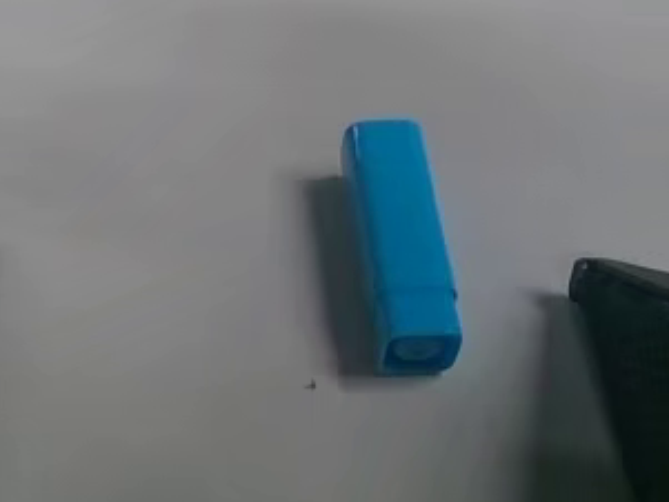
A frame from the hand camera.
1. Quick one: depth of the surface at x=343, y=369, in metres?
I'd say 0.101 metres.
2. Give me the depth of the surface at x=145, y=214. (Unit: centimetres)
Its depth is about 11.1 centimetres.
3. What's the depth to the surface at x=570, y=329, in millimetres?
Close to 107 millimetres.
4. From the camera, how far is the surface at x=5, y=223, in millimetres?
That's 108 millimetres.
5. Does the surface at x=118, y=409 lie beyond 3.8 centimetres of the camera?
Yes
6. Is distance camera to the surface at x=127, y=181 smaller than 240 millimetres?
Yes
